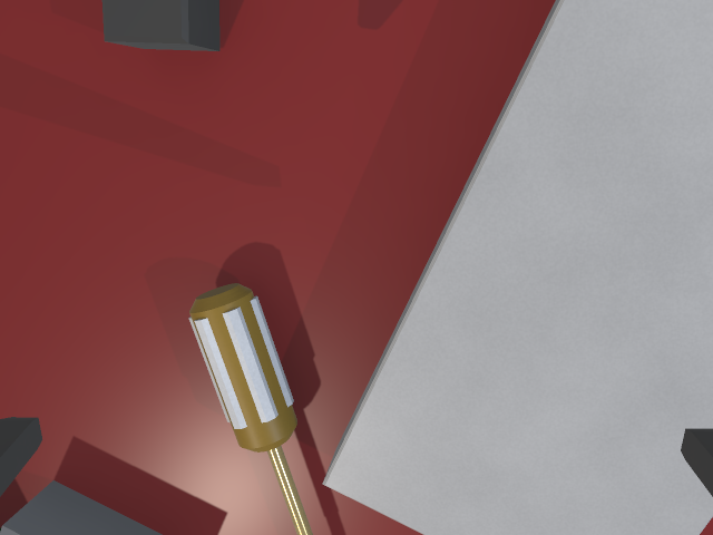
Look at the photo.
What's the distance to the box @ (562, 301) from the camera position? 6.1 inches
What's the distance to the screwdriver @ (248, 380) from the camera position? 7.0 inches
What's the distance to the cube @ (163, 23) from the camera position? 6.1 inches
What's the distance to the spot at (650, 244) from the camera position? 5.8 inches
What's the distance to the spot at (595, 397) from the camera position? 6.3 inches
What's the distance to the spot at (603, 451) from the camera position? 6.4 inches
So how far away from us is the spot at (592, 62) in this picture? 5.5 inches
